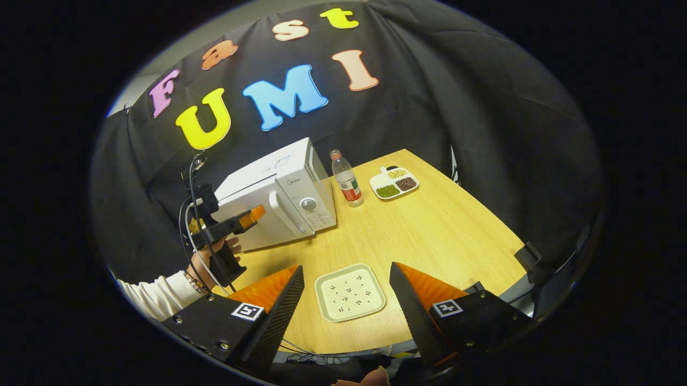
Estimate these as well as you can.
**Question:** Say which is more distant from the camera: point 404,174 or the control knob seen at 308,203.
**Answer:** Point 404,174.

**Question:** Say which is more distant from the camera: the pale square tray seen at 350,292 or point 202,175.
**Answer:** Point 202,175.

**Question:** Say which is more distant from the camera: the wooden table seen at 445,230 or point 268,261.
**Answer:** Point 268,261.

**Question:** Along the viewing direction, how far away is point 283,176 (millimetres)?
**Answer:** 401 mm.

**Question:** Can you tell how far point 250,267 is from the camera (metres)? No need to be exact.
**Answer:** 0.49 m.

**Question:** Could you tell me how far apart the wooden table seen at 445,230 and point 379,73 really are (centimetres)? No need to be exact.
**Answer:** 80 cm.

